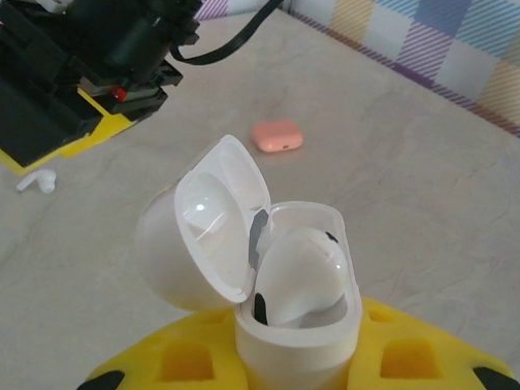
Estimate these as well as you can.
<question>The white charging case @ column 299, row 336 is how far from the camera (mm)? Leave out the unit.</question>
<answer>58</answer>
<question>From end to end, how long is the coral-pink closed case @ column 277, row 135 (mm)? Leave out the unit.</question>
<answer>62</answer>
<question>How far is the loose earbud @ column 39, row 179 from the white charging case @ column 299, row 336 (mm)? Leave out the unit.</question>
<answer>384</answer>
